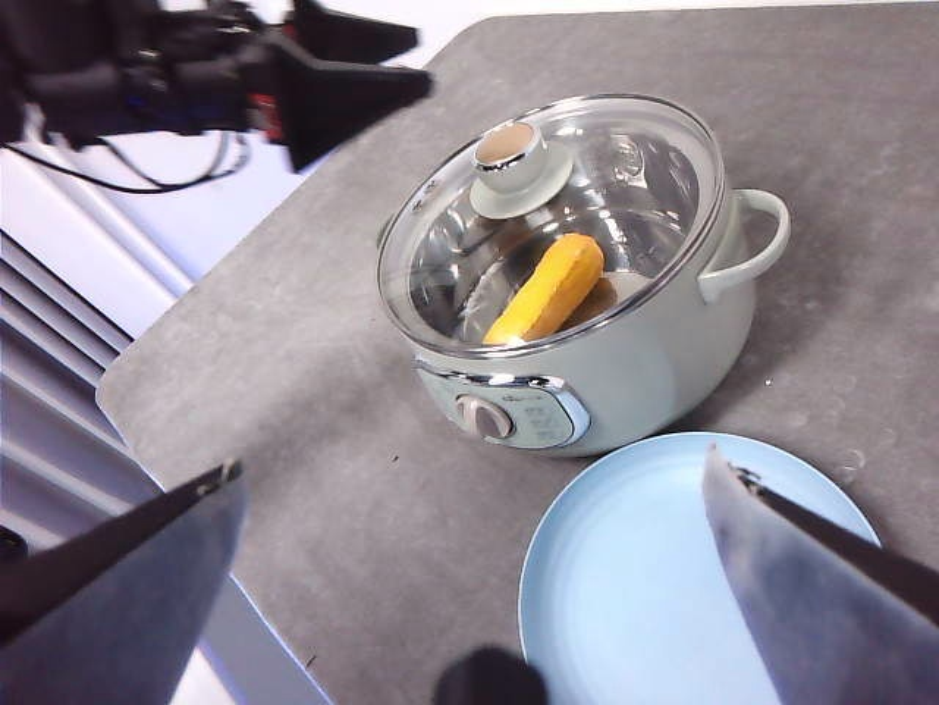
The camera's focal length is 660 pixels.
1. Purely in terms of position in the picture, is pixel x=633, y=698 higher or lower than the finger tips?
Lower
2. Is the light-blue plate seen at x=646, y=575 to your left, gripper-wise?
No
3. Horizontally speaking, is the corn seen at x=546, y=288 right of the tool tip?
Yes
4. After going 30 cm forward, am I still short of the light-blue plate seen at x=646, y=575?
No
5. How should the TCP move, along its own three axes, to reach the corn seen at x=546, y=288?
Right by 4.7 cm, down by 5.6 cm, forward by 33.8 cm
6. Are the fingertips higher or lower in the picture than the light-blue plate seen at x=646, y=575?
Higher
